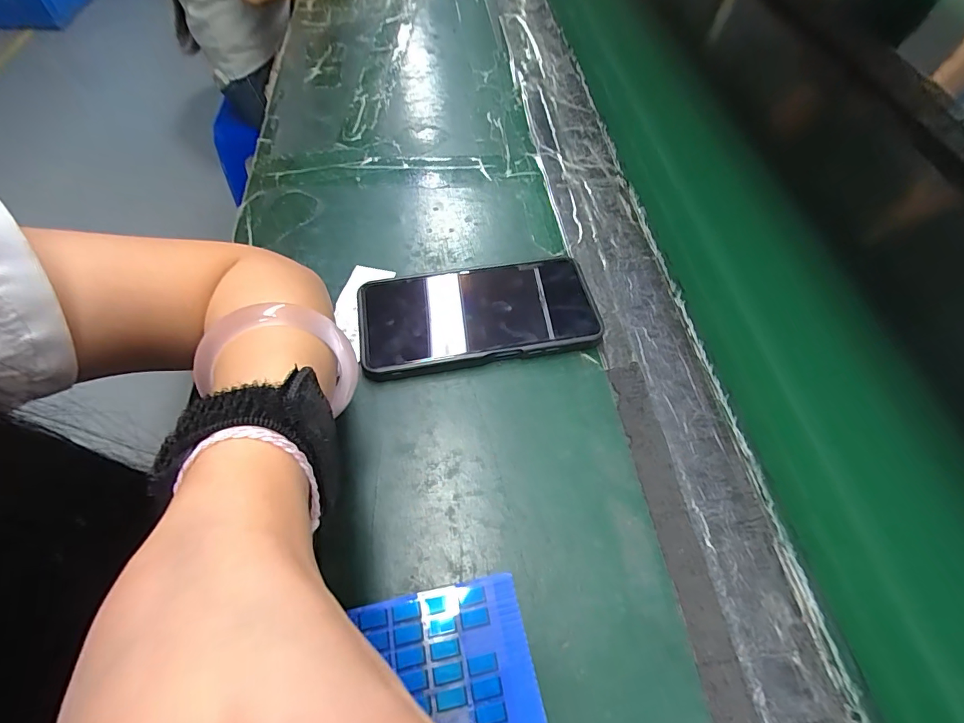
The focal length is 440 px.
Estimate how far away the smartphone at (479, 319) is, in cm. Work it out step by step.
Opposite edges: (358, 333), (590, 296)
Physical size across the view ≈ 17.1 cm
Apparent size = sqrt((590 - 358)^2 + (333 - 296)^2) = 235 px
Distance from the camera = focal length * physical size / apparent size = 440 * 17.1 / 235 = 32.0 cm
